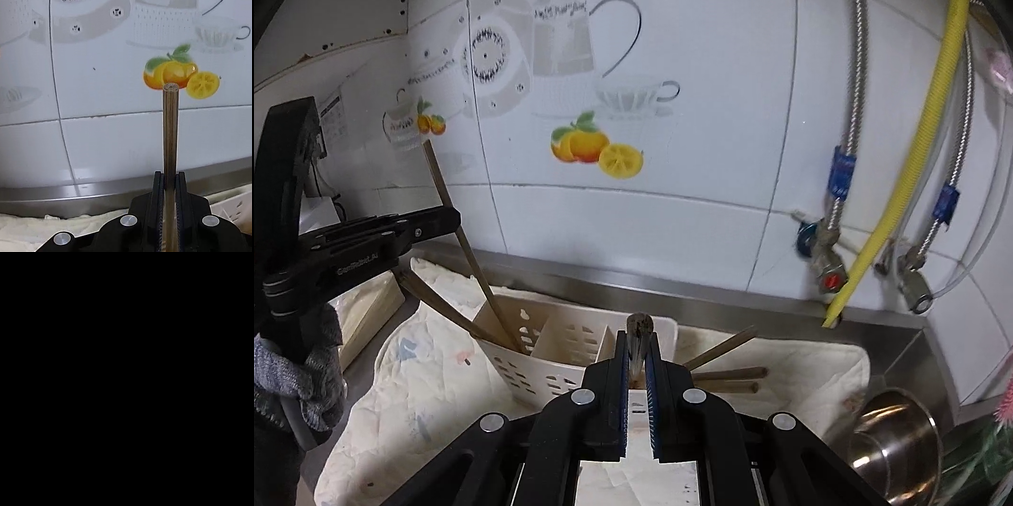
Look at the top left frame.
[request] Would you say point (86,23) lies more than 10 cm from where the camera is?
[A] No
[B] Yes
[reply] [B] Yes
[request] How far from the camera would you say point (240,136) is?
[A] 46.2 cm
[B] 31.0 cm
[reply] [B] 31.0 cm
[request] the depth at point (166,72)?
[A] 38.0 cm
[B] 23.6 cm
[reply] [B] 23.6 cm
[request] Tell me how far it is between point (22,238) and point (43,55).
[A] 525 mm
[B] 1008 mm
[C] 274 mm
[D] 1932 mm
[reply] [C] 274 mm
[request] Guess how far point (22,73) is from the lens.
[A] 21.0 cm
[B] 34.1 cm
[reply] [A] 21.0 cm
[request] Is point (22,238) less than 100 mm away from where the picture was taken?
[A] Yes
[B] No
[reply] [B] No
